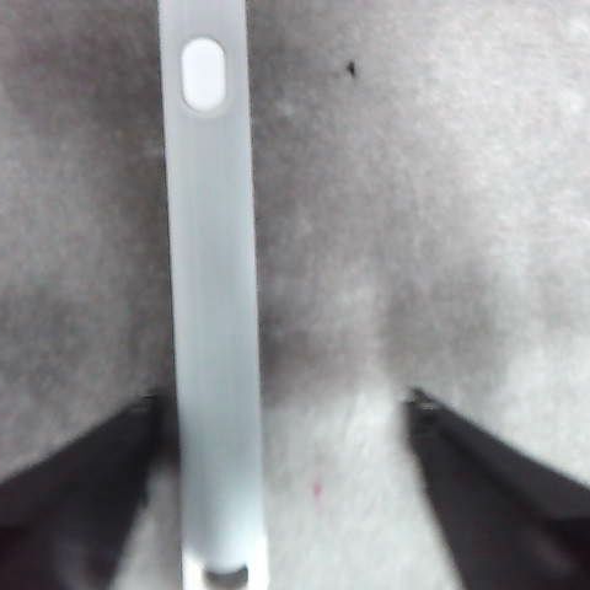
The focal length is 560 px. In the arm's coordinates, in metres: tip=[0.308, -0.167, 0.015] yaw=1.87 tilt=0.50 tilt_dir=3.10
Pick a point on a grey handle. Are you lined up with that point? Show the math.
Grey handle: pixel (210, 309)
Going straight down, the gripper lands at: (280, 406)
Error right in the picture ≈ -0.018 m
Error up in the picture ≈ 0.022 m
Picture right, in the arm's axes = (cos(yaw), sin(yaw)) = (cos(1.87), sin(1.87)) = (-0.295, 0.956)
Picture up, in the arm's axes = (-sin(yaw), cos(yaw)) = (-0.956, -0.295)
Move = error right * picture right + error up * picture up = -0.018 * (-0.295, 0.956) + 0.022 * (-0.956, -0.295) = (-0.016, -0.024) m
Goal = tip + move = (0.308, -0.167) + (-0.016, -0.024) = (0.292, -0.191) m
Distance to move = sqrt((-0.016)^2 + (-0.024)^2) = 0.029 m
Lined up (within 0.02 m)? 0.029 >= 0.02, so no
